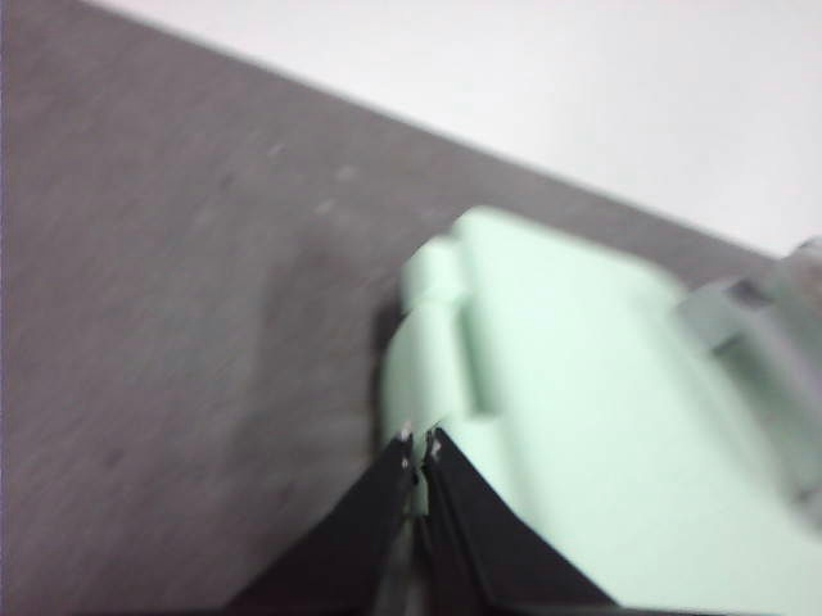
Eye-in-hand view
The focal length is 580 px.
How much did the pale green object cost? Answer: Can't tell from the photo.
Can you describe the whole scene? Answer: A pale mint-green object with a broad flat face and smaller raised parts sits against a dark, greyish-brown speckled surface. Dark gripper tips reach in from the bottom edge, and a blurry grey item is at the right. The upper right is a plain whitish area.
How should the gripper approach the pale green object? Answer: Move in slowly and line up the jaws with a narrow raised part before closing gently.
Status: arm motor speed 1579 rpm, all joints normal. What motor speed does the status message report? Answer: The reported arm motor speed is 1579 rpm.
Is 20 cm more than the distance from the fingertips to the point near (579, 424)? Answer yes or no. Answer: Yes
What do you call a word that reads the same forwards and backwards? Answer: It is called a palindrome.
